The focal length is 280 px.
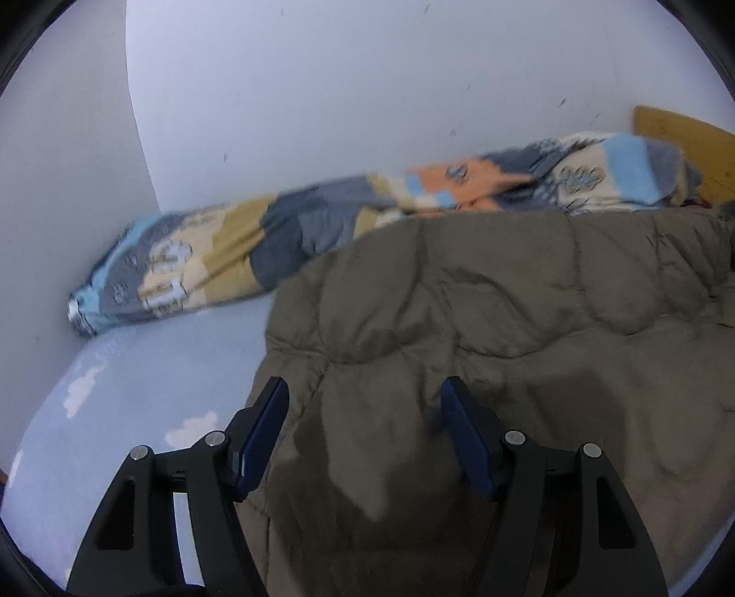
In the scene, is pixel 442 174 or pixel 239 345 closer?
pixel 239 345

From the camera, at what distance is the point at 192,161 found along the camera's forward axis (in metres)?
0.752

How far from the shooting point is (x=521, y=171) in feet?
1.509

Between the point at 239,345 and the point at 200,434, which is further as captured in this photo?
the point at 239,345

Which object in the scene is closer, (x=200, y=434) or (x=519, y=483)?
(x=519, y=483)

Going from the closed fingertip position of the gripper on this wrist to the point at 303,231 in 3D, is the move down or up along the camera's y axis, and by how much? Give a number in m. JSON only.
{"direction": "up", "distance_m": 0.157}

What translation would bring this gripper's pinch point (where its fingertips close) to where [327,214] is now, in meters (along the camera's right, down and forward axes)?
(-0.061, -0.182, 0.297)

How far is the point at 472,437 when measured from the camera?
3.02 inches

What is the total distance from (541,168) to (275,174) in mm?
754

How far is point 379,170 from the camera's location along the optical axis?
79.4cm

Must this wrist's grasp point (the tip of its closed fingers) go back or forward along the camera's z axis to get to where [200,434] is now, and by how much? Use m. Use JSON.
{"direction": "forward", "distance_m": 0.119}

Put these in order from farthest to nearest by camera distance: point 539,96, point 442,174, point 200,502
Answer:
point 539,96 > point 442,174 > point 200,502

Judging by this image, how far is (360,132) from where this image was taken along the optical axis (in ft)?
2.378

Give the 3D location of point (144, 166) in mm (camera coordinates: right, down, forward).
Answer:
(-840, -535, 722)

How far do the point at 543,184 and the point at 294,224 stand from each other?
0.489 meters

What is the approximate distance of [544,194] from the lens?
1.412ft

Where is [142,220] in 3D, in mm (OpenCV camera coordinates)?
(-719, -281, 665)

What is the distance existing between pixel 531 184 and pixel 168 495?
2.096ft

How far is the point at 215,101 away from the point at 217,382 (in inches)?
34.53

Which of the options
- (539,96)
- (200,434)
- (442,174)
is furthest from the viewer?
(539,96)

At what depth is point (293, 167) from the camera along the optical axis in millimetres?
789

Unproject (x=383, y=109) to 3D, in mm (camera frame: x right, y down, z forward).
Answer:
(52, -580, 680)

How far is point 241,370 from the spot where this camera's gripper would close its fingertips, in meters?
0.257

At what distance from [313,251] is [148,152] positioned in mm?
918

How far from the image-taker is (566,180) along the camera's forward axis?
1.389 feet

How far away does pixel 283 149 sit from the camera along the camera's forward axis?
0.752 metres

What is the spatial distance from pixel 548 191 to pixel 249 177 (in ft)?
2.782
